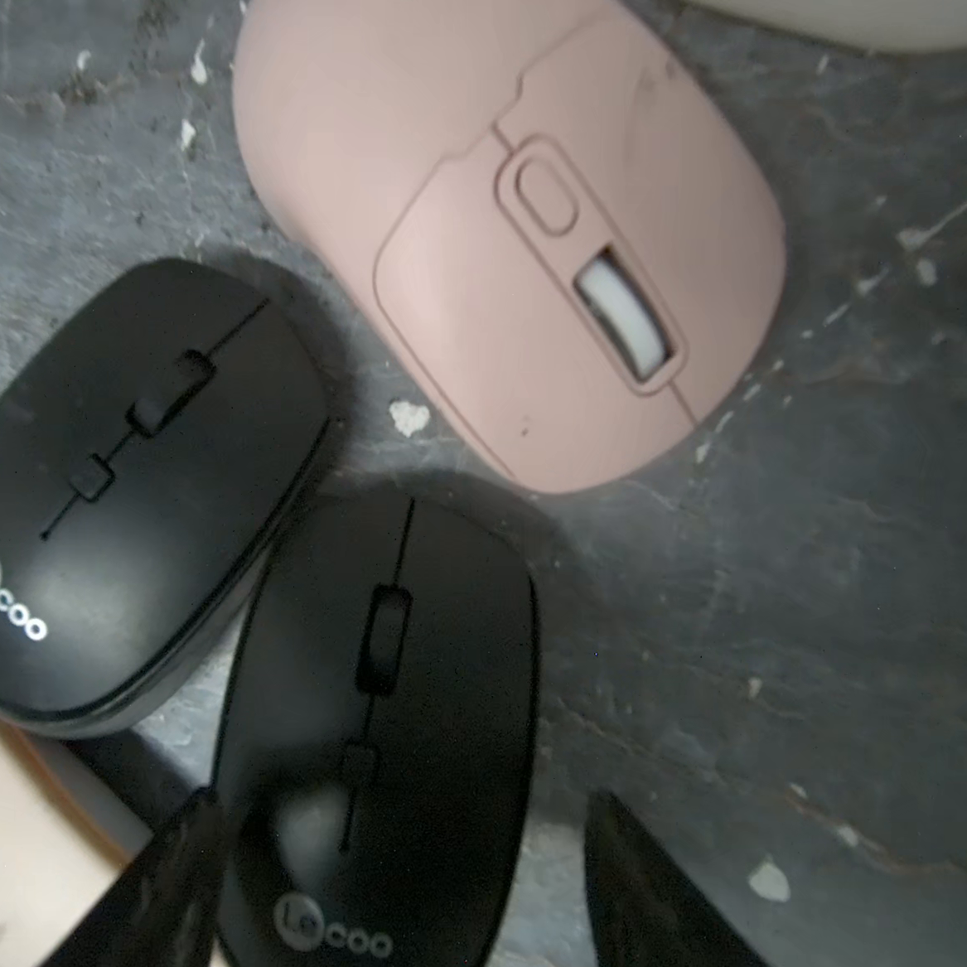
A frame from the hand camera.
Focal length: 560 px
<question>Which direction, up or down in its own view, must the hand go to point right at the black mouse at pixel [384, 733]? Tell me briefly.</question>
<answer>Up, in the image.</answer>
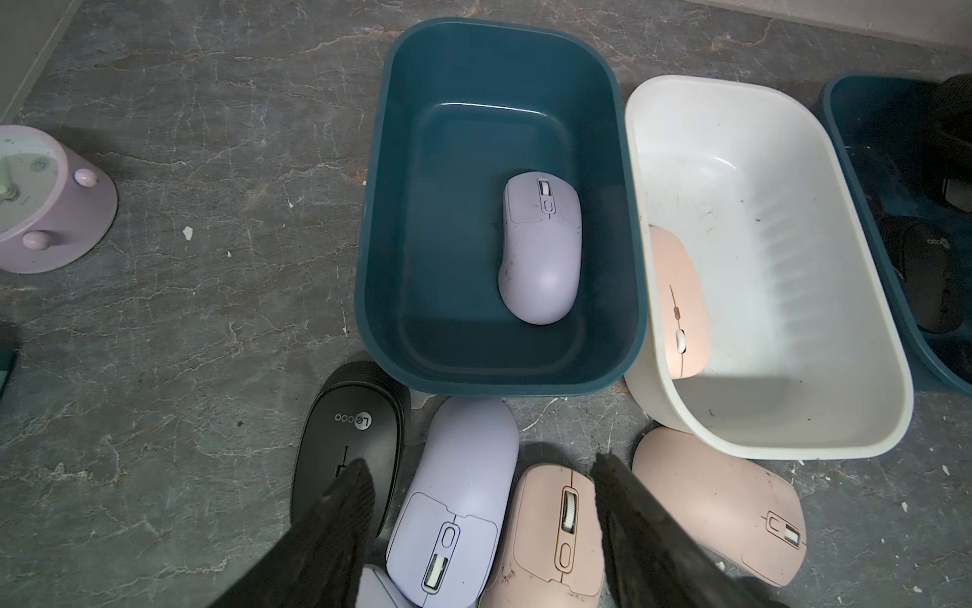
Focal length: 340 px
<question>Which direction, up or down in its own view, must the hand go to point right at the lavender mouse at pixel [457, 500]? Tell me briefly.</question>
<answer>Down, in the image.</answer>
